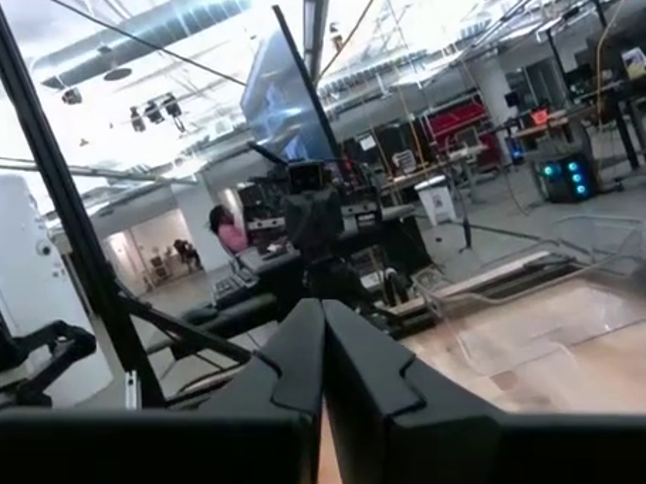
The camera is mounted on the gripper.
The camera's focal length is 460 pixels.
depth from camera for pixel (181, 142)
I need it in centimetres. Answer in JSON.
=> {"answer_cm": 488.1}
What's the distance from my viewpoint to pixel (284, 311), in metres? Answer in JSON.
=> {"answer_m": 1.203}
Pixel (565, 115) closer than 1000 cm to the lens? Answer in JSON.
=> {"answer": true}
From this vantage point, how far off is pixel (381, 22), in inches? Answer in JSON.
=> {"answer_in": 198.7}
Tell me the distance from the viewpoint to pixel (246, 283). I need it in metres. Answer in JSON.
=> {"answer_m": 1.307}
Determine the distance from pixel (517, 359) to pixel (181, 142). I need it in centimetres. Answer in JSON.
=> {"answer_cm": 481.6}
